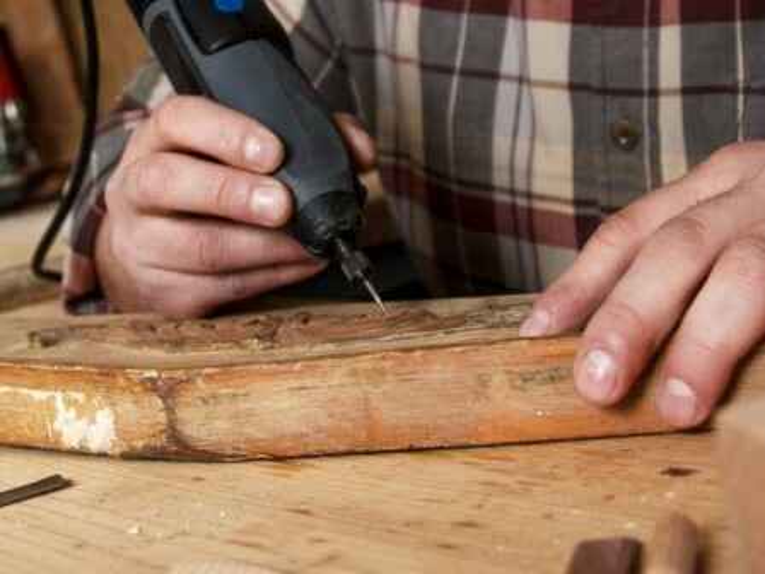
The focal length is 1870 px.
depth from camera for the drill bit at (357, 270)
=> The drill bit at (357, 270) sits about 0.633 meters away.
